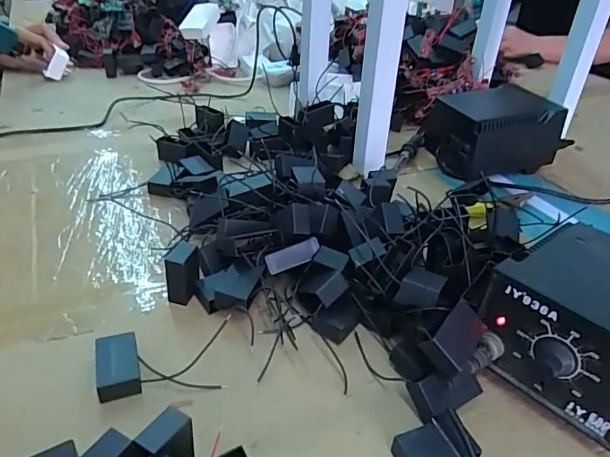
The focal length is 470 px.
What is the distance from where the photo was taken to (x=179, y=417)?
272 millimetres

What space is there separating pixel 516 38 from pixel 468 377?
3.505 feet

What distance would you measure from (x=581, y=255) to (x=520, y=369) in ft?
0.329

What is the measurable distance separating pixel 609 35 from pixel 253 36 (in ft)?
2.881

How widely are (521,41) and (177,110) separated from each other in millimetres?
861

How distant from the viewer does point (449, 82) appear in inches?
30.39

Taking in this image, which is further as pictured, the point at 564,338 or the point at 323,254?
the point at 323,254

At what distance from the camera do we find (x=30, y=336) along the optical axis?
0.379 meters

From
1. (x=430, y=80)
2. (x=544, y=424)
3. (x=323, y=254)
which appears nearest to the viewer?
(x=544, y=424)

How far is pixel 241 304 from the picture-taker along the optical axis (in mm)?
383

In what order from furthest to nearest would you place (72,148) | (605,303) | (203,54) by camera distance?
(203,54)
(72,148)
(605,303)

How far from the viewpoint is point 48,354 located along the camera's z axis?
0.368 metres

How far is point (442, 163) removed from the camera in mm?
685

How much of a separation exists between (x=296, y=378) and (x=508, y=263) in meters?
0.177

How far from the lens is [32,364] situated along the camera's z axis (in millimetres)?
359

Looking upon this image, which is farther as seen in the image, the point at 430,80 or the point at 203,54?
the point at 203,54

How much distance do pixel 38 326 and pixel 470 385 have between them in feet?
1.112

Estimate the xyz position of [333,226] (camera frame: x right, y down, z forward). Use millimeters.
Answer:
(26, -2, 438)

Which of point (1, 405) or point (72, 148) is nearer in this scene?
point (1, 405)

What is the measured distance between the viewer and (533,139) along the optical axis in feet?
2.113

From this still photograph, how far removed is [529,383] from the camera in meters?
0.339

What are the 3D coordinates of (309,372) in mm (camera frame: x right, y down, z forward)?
(3, 111, 365)

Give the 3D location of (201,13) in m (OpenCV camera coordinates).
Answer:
(-0.212, -0.439, 0.967)
